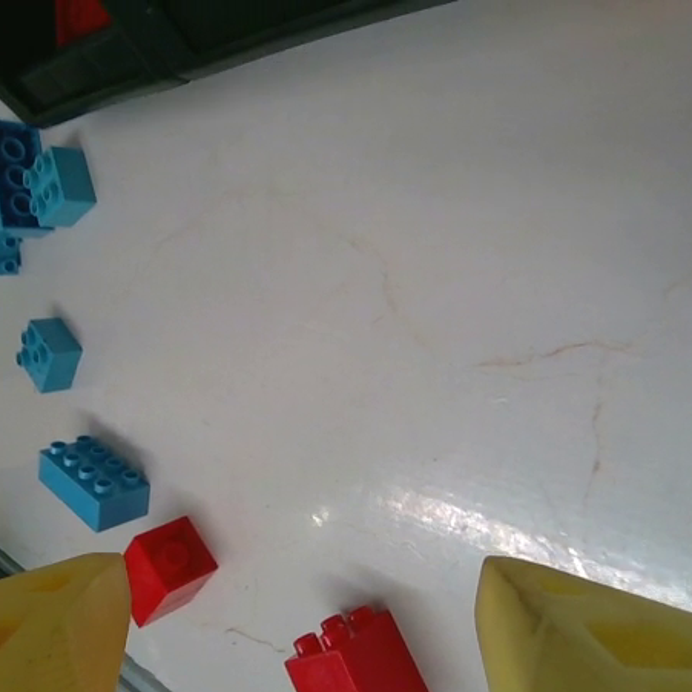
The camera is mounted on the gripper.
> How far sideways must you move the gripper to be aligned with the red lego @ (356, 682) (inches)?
right 0.7
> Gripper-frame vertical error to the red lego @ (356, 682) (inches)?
down 4.5
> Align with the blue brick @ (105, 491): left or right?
left
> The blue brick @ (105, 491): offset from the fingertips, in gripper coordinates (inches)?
left 4.0, down 4.9, forward 7.0
